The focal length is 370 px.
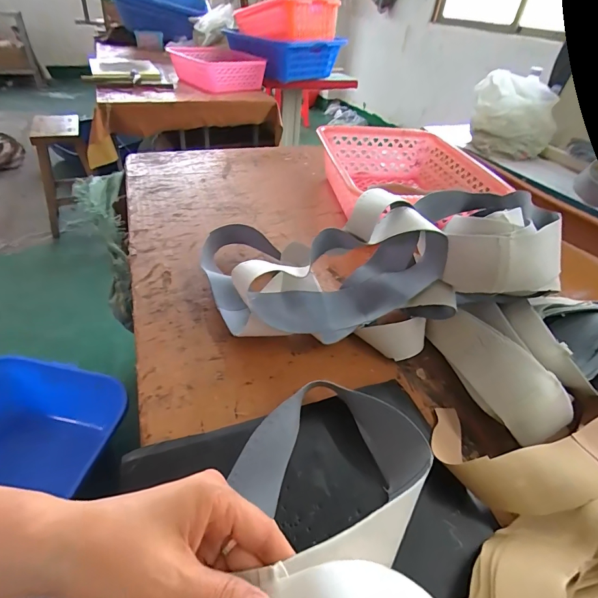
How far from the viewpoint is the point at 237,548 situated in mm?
221

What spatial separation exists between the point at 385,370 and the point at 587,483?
22.5 centimetres

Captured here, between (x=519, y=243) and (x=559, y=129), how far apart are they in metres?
0.789

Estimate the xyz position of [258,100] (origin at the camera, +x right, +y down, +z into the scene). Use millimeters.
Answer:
(-162, -791, 1479)

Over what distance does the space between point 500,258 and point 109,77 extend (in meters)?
1.595

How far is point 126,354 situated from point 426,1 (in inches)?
102.26

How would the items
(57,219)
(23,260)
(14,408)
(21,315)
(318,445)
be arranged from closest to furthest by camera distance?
(318,445) → (14,408) → (21,315) → (23,260) → (57,219)

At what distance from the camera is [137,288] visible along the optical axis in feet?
1.868

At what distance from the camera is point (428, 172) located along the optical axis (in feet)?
3.101

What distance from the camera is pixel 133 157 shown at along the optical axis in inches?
37.78

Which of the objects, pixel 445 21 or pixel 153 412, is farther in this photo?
pixel 445 21

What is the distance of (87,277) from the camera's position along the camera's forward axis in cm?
153.4

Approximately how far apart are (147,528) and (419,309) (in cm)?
37.7

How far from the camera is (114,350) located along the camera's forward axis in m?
1.324

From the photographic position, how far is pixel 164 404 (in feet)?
1.402

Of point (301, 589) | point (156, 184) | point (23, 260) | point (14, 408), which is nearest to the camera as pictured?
point (301, 589)

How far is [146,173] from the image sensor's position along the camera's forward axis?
2.951ft

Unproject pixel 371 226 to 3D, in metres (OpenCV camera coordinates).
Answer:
(0.087, -0.087, 0.442)

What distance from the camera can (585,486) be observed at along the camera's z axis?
315 mm

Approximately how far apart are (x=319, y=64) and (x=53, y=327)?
1504 mm

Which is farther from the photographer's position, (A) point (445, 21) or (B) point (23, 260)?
(A) point (445, 21)

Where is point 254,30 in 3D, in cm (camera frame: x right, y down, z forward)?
(-17.8, -107.2, 148.3)

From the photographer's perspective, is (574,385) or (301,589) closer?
(301,589)
